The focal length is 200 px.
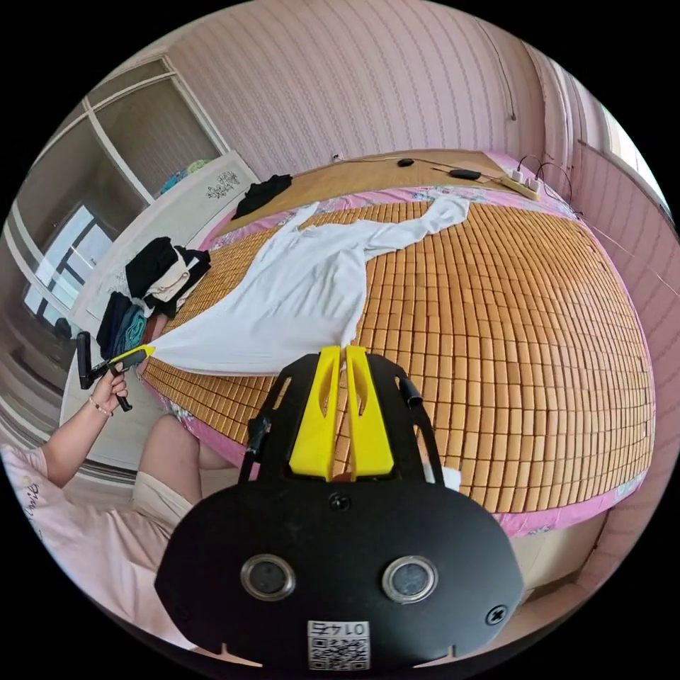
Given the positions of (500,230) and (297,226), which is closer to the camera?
(500,230)

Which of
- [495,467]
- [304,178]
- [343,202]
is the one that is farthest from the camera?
[304,178]

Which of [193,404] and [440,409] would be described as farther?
[193,404]

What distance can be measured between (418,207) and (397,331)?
0.503m

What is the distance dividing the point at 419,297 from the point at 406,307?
0.037 meters

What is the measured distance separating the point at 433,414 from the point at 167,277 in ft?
3.270

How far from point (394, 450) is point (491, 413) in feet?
0.914

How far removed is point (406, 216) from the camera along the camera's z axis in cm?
53.3

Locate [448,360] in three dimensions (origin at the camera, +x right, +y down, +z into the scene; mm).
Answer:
(175, 21, 299)

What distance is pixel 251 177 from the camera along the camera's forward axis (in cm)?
129.8

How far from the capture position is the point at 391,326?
1.186 ft

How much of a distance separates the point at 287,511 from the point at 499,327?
39.6cm

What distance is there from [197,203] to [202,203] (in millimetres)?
47

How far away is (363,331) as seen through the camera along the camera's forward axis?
37.6 cm

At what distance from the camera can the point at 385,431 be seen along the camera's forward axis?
0.069 metres

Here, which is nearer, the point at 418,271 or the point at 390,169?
the point at 418,271

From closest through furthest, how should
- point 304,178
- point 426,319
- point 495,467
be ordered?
point 495,467
point 426,319
point 304,178

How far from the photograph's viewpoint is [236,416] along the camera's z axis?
0.375 meters

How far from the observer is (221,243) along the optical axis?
997 mm

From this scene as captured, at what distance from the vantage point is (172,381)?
521 millimetres

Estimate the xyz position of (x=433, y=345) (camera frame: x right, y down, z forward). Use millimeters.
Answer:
(156, -3, 318)

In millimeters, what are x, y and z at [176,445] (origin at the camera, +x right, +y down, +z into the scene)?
(-456, 273, 400)

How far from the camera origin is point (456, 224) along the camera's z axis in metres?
0.450
